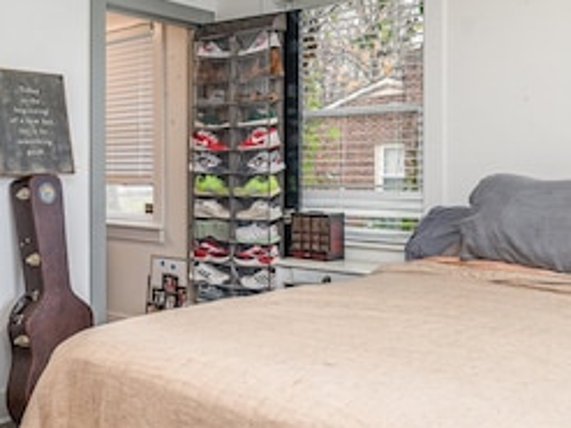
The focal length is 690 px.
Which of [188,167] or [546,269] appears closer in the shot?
[546,269]

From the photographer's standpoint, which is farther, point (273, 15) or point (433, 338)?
point (273, 15)

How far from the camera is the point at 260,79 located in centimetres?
421

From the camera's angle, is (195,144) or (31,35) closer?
(31,35)

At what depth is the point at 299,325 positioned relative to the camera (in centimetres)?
183

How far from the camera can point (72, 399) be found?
167cm

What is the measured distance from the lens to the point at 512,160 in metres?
3.40

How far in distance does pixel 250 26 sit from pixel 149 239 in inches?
66.9

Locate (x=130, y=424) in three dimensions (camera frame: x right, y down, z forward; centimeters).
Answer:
(-34, 46, 152)

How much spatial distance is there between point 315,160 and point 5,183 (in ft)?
5.91

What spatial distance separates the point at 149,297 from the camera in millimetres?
4914

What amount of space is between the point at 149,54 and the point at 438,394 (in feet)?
13.8

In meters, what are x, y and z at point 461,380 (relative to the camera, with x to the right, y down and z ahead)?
(0.33, 0.31, 1.36)

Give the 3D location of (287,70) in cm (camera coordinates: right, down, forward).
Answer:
(0, -89, 420)

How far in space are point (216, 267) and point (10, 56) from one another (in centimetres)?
176

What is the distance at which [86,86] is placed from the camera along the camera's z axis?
382 cm

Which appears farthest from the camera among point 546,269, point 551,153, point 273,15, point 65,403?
point 273,15

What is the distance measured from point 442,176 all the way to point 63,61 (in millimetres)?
2135

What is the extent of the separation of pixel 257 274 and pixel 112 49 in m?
2.26

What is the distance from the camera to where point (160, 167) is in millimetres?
4878

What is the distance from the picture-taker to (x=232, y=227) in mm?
4315

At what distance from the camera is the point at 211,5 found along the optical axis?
4645 millimetres

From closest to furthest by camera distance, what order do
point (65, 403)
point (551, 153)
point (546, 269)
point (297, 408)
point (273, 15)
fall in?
point (297, 408) < point (65, 403) < point (546, 269) < point (551, 153) < point (273, 15)
